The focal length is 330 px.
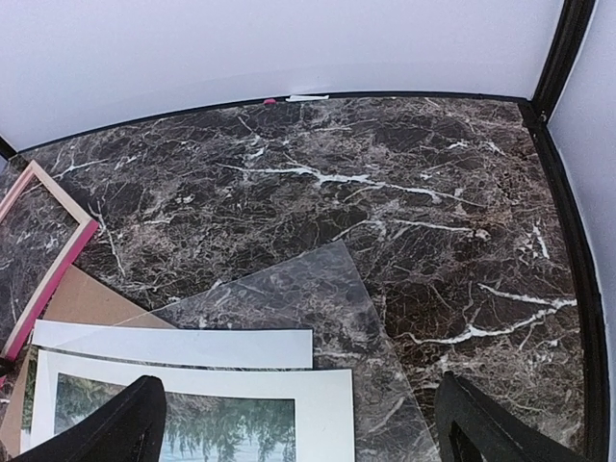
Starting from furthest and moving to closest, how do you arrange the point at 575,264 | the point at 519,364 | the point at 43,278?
the point at 43,278
the point at 575,264
the point at 519,364

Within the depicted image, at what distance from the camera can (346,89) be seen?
0.461 m

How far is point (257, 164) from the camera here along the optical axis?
0.407 m

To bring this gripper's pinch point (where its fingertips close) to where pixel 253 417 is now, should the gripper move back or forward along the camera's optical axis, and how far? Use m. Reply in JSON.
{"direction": "forward", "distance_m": 0.168}

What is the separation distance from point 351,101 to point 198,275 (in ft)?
0.998

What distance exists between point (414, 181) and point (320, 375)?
228 mm

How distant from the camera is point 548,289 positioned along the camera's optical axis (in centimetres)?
26.4

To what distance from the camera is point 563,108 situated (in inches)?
14.01

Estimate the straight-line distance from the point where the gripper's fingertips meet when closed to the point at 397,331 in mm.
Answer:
211

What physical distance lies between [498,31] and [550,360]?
1.310ft

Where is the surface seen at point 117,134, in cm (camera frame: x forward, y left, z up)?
(51.3, 32.5, 17.5)

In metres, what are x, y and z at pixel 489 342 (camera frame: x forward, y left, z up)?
(0.257, -0.174, -0.101)

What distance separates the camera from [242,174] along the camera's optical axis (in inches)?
15.85

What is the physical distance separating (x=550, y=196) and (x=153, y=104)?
61.8cm

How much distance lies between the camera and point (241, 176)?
1.319ft

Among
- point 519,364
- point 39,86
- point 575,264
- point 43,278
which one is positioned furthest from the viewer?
point 39,86

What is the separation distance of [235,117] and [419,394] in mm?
421

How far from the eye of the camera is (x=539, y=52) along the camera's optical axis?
332 millimetres

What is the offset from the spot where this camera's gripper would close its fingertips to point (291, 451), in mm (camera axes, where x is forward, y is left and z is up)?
(147, 7, -137)

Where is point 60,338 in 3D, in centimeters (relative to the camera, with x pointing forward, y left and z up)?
(34.0, 31.4, -14.0)

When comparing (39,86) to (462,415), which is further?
(39,86)

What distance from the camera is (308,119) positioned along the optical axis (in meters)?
0.427

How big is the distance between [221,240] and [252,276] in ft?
0.199

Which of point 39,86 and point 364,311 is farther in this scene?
point 39,86

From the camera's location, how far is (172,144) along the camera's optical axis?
0.460 m

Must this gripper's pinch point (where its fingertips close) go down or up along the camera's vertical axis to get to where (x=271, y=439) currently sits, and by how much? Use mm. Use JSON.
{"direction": "down", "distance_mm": 129}

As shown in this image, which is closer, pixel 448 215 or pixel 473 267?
pixel 473 267
